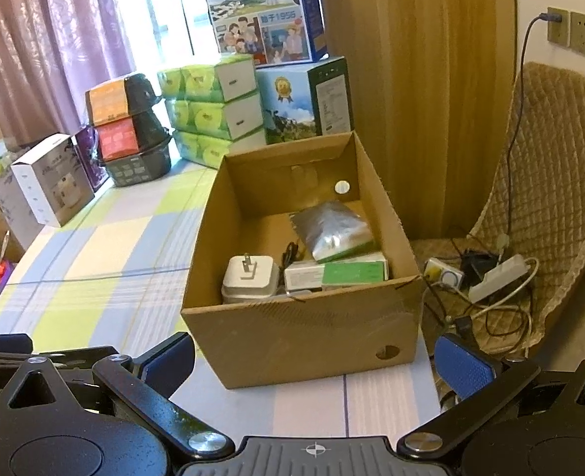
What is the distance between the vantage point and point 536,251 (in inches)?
27.89

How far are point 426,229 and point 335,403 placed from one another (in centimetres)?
85.8

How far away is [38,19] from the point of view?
1.255 m

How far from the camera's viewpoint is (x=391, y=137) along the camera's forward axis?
36.13 inches

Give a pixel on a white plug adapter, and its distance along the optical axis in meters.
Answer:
(251, 280), 0.427 meters

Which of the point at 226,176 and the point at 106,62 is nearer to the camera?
the point at 226,176

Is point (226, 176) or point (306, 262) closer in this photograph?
point (306, 262)

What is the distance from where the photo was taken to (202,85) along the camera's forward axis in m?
0.691

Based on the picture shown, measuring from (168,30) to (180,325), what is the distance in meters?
1.719

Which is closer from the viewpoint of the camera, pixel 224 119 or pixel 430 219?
pixel 224 119

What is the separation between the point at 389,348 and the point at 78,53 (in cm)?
188.4

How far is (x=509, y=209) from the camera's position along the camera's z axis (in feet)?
2.720

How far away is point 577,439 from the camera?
44mm

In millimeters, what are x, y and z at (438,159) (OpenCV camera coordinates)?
(402, -219, 955)

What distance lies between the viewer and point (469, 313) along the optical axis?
77.1 cm

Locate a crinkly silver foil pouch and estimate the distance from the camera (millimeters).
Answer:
(330, 237), 474 millimeters

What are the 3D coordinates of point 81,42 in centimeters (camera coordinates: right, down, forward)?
(-104.3, -95.1, 140.4)

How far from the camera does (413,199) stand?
1034mm

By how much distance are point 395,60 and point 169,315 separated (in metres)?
0.745
